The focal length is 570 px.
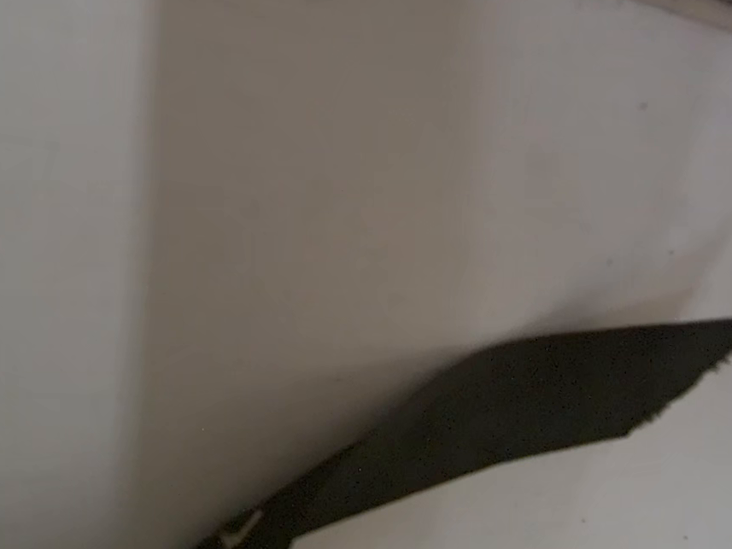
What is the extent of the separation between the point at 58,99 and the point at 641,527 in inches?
6.33

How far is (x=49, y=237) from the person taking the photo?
0.206ft

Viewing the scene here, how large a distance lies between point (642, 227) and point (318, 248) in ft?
0.23

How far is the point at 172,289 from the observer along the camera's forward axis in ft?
0.24

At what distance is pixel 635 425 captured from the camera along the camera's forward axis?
14.2cm

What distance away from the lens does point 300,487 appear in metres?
0.09

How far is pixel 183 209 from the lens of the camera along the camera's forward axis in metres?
0.07

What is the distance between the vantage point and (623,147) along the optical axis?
0.12 metres

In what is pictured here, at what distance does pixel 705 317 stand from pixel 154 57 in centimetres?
13.0

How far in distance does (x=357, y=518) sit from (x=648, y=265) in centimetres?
7.5

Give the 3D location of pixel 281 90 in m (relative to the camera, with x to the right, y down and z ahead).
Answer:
(-0.012, -0.022, 0.077)

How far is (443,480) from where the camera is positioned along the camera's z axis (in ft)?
0.37

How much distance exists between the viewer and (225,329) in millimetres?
80

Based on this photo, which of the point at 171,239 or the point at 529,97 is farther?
the point at 529,97

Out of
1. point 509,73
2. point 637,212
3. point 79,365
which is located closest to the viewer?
point 79,365

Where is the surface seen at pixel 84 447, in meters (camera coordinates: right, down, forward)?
(-0.039, 0.022, 0.071)

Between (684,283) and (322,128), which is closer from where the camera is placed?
(322,128)

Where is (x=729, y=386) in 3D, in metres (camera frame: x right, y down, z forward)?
(0.084, 0.026, 0.162)

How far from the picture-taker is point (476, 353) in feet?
0.36

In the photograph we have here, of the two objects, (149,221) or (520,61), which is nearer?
(149,221)

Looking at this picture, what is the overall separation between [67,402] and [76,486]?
0.040 feet

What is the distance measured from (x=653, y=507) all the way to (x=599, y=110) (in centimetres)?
9.8

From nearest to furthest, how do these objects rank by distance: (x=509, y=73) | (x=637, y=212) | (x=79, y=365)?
(x=79, y=365) < (x=509, y=73) < (x=637, y=212)
